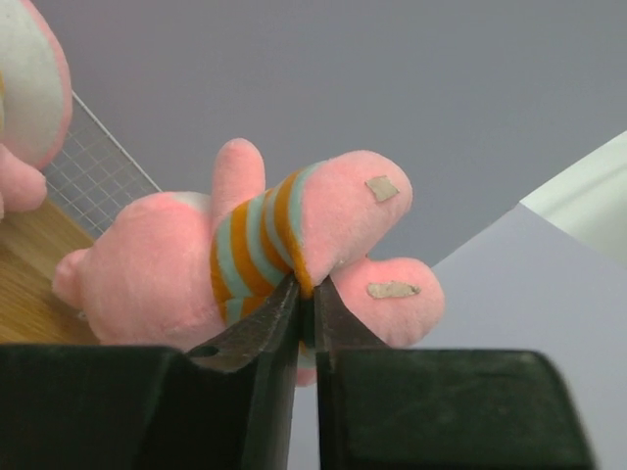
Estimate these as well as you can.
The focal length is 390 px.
(1) Q: lateral offset of the pink doll at (35, 102) from the end effector's fingertips.
1: 141 millimetres right
2: 141 millimetres left
Solution: 2
(2) How far past the fingertips, in the pointing direction, is the pink doll at (35, 102)?
1: 42 millimetres
2: 62 millimetres
3: 93 millimetres
4: 138 millimetres
Solution: 3
